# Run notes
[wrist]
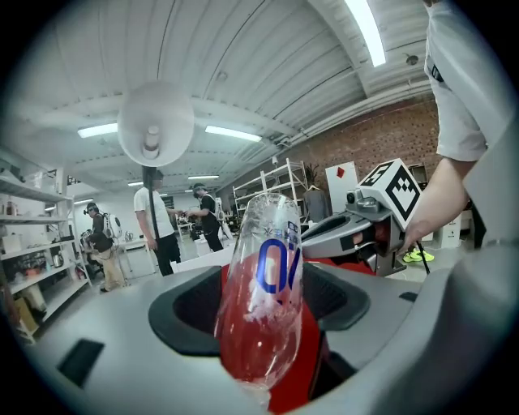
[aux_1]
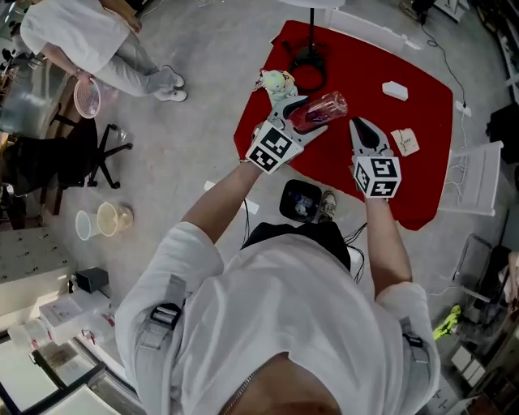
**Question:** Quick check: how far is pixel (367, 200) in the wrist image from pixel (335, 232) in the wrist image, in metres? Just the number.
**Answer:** 0.07

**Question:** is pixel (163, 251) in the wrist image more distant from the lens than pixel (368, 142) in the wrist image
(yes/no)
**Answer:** No

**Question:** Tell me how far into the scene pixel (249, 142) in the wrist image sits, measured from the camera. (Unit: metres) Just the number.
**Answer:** 3.20

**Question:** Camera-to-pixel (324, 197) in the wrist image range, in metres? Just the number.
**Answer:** 2.37

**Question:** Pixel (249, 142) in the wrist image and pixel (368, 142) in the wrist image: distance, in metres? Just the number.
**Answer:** 2.87

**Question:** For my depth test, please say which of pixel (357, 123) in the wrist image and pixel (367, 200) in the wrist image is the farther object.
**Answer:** pixel (357, 123) in the wrist image

